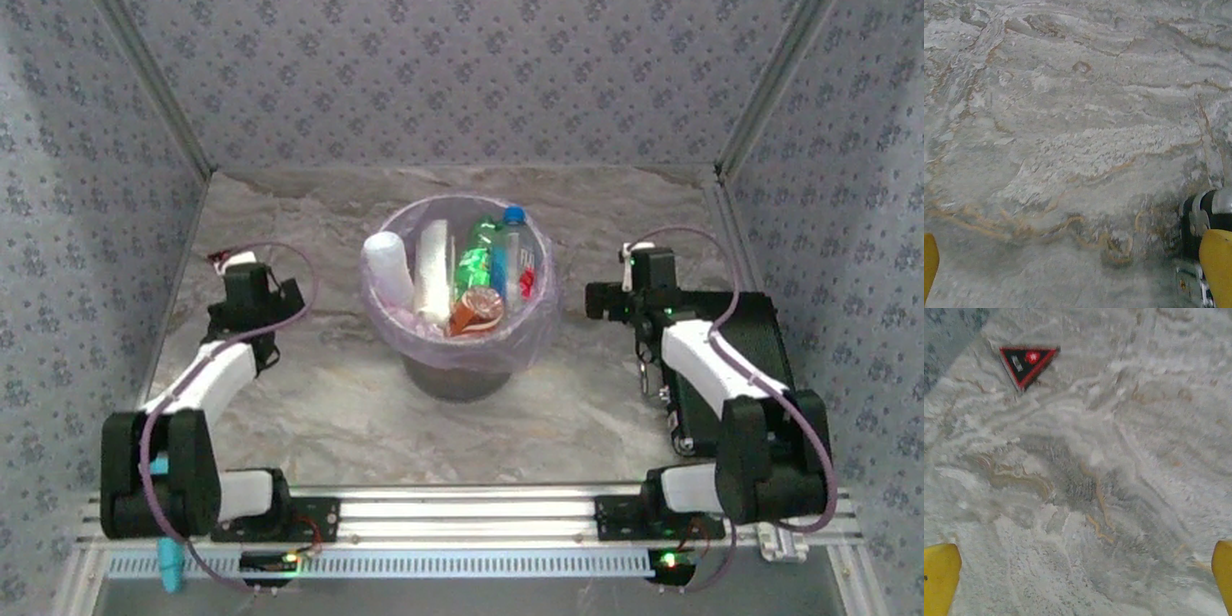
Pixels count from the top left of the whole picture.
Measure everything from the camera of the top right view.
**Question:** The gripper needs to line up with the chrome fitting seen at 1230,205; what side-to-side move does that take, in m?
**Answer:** 0.078 m right

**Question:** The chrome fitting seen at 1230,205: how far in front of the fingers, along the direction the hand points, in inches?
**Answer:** About 1.3 in

